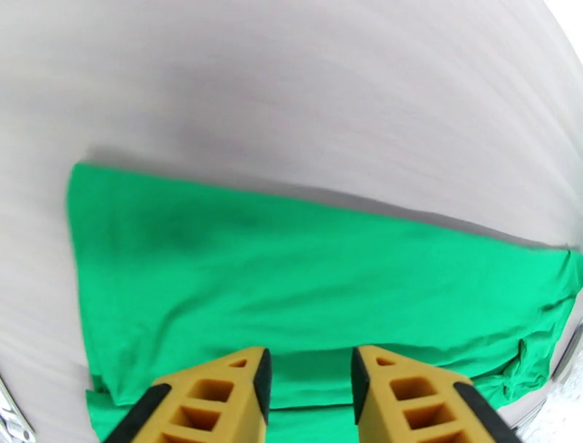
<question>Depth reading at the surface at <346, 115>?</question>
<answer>5.8 inches from the camera.</answer>
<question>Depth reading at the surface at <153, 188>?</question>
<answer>4.7 inches from the camera.</answer>
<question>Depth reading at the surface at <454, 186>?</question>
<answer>7.1 inches from the camera.</answer>
